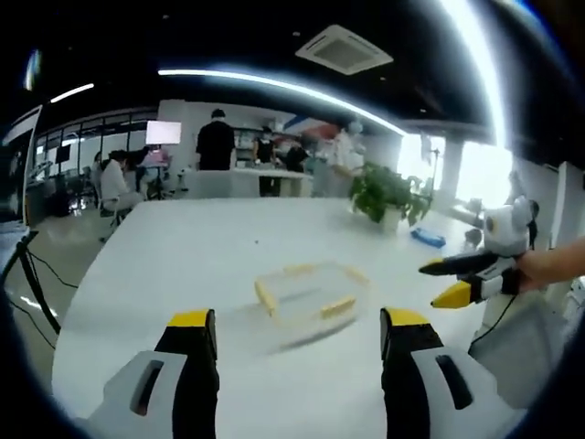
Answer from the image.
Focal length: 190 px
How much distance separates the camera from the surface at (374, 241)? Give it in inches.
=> 27.0
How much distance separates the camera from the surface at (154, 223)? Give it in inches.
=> 23.1
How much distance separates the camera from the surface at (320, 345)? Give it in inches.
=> 9.8
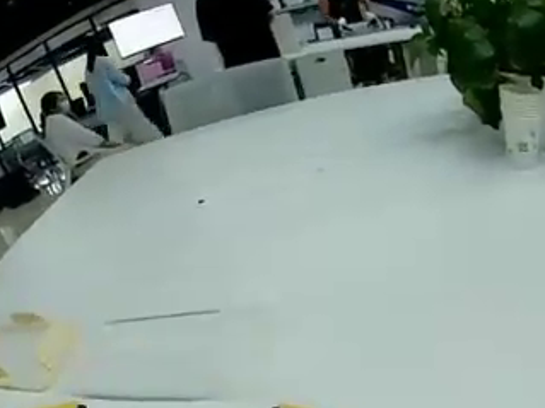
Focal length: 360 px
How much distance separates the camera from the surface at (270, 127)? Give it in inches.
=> 37.0
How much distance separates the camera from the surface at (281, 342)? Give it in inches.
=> 11.9
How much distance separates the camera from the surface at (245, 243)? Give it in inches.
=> 18.3
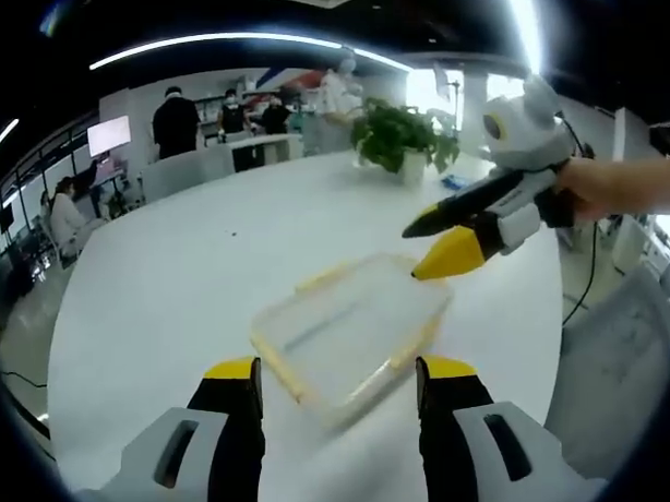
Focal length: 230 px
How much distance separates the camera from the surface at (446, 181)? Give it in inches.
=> 29.0
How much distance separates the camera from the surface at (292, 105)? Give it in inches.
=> 128.8
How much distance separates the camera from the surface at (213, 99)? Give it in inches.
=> 121.8
